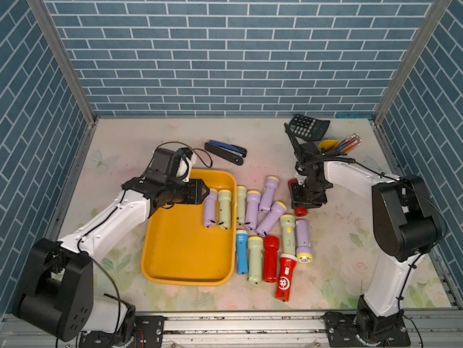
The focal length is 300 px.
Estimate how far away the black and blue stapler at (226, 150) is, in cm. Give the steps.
Opposite edges: (207, 141), (244, 158)
Actual size ≈ 15.4 cm
Apparent size = sqrt((244 - 207)^2 + (158 - 141)^2) = 41 px
Depth = focal length * actual size / apparent size = 300 * 15.4 / 41 = 112.7 cm
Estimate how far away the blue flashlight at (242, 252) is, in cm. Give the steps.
Opposite edges: (242, 230), (242, 275)
Actual size ≈ 12.1 cm
Apparent size = 275 - 230 = 45 px
Depth = focal length * actual size / apparent size = 300 * 12.1 / 45 = 80.7 cm
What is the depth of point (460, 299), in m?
0.854
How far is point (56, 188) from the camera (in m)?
1.033
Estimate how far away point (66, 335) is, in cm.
43.1
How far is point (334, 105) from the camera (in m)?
1.245
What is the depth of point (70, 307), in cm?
42.1
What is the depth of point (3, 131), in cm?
77.8
